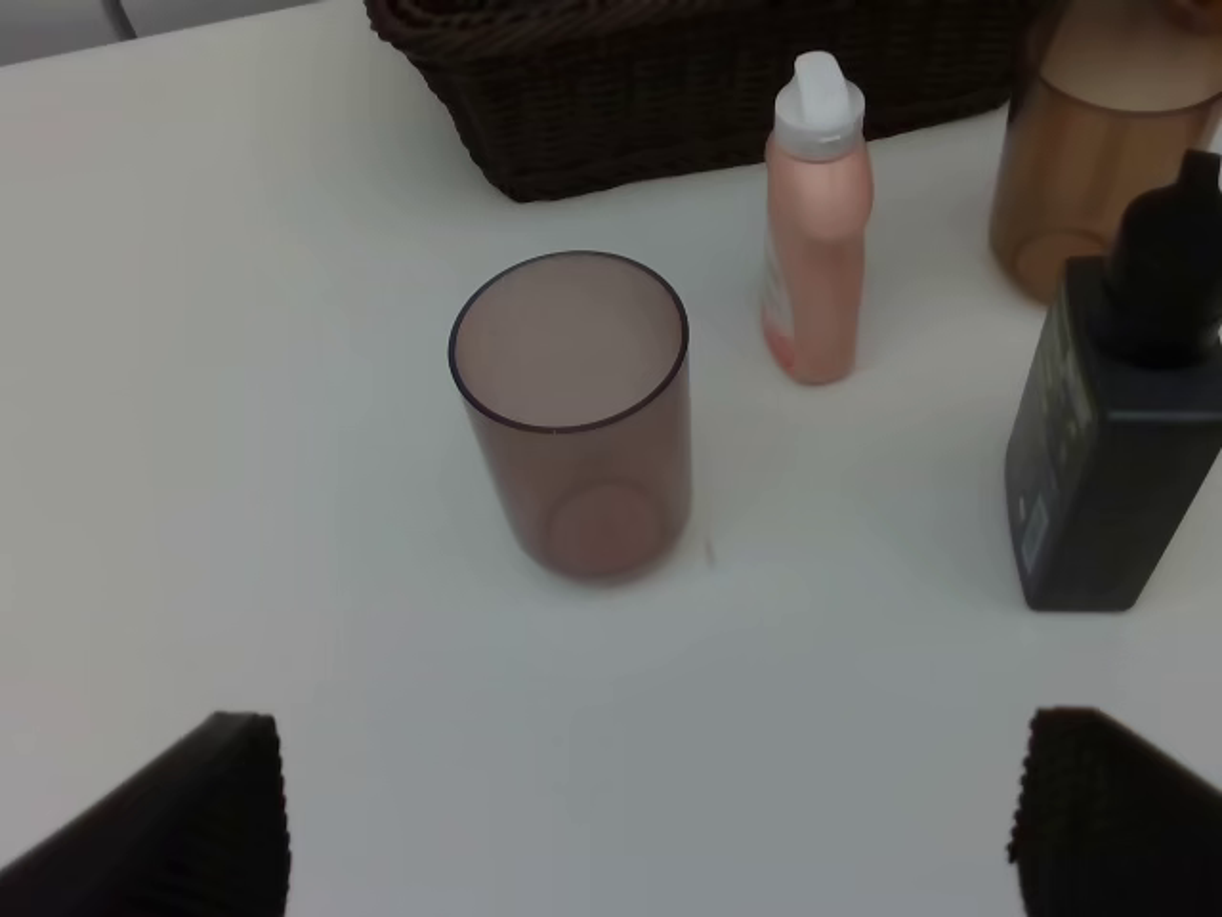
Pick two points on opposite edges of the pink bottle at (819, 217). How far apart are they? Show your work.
True size ≈ 3.3 cm
Edges: (768, 216), (868, 219)
Size in pixels = √((868 - 768)² + (219 - 216)²) = 100 px
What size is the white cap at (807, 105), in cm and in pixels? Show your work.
True size ≈ 2.7 cm
Edges: (775, 104), (863, 109)
Size in pixels = √((863 - 775)² + (109 - 104)²) = 88 px
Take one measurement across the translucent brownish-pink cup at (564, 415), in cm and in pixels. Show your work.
True size ≈ 6.7 cm
Edges: (471, 417), (689, 413)
Size in pixels = √((689 - 471)² + (417 - 413)²) = 218 px
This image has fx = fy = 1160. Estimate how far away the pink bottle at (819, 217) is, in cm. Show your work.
Depth = focal length · true size / size in pixels = 1160 · 3.3 / 100 = 38.3 cm
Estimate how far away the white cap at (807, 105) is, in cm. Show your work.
Depth = focal length · true size / size in pixels = 1160 · 2.7 / 88 = 35.6 cm
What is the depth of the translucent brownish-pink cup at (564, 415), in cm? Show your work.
Depth = focal length · true size / size in pixels = 1160 · 6.7 / 218 = 35.7 cm
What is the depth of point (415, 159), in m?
0.543
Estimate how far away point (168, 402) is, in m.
0.467
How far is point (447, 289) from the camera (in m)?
0.496
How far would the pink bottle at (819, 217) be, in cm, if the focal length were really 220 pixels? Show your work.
Depth = focal length · true size / size in pixels = 220 · 3.3 / 100 = 7.3 cm
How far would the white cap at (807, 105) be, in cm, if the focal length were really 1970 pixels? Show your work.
Depth = focal length · true size / size in pixels = 1970 · 2.7 / 88 = 60.4 cm
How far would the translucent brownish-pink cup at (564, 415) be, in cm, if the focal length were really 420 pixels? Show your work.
Depth = focal length · true size / size in pixels = 420 · 6.7 / 218 = 12.9 cm
